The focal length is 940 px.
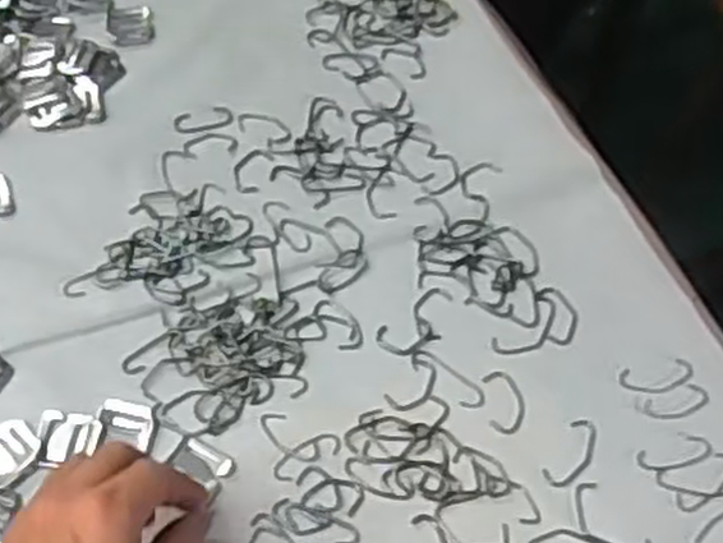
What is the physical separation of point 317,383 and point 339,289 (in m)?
0.060

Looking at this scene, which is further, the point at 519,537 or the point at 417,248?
the point at 417,248

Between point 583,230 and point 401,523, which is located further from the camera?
point 583,230

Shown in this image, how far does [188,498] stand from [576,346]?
23.0 centimetres

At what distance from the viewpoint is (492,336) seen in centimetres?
51.8

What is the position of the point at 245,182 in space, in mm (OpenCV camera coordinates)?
(-70, -53, 569)

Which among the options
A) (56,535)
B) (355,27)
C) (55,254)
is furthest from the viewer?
(355,27)

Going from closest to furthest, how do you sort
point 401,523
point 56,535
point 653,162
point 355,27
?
point 56,535 < point 401,523 < point 355,27 < point 653,162

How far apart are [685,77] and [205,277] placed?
107.5 cm

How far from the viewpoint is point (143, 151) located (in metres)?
0.577

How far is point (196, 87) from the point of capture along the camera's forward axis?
60.9 centimetres

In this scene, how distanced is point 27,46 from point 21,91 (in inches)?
1.57

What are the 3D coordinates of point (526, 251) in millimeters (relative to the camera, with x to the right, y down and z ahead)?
(90, -10, 550)

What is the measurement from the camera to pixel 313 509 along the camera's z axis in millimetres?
452

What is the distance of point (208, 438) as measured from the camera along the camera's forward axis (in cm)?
46.8

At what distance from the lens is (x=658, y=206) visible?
4.915ft

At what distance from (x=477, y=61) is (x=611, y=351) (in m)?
0.218

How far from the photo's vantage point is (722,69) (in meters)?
1.403

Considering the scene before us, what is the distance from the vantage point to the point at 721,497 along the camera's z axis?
1.559 ft

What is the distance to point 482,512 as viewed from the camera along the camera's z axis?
45.8 cm

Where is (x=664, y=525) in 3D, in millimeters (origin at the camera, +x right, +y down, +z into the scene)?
(141, 121, 464)

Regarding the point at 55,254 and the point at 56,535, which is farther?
the point at 55,254

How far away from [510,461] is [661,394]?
0.290ft
